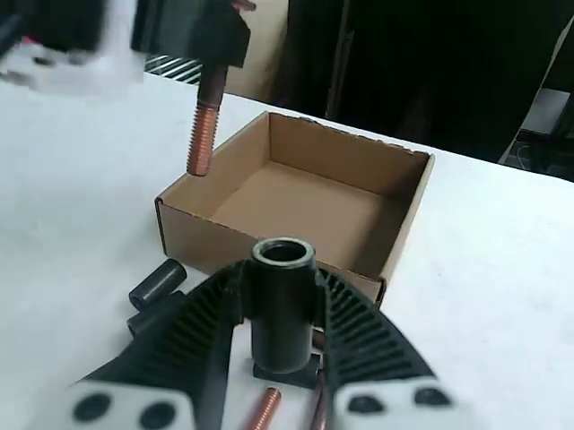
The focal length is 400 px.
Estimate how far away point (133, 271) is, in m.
0.278
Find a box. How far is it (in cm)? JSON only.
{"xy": [308, 201], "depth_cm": 35.2}
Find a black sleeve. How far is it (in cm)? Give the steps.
Position in the image: (282, 308)
Edge pixels: (283, 373), (286, 238)
Apparent span = sqrt((286 - 283)^2 + (373 - 238)^2) = 135 px
Real span ≈ 4.3 cm
Distance = focal length * real span / apparent span = 400 * 4.3 / 135 = 12.7 cm
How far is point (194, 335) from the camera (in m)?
0.095
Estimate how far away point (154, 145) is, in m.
0.406
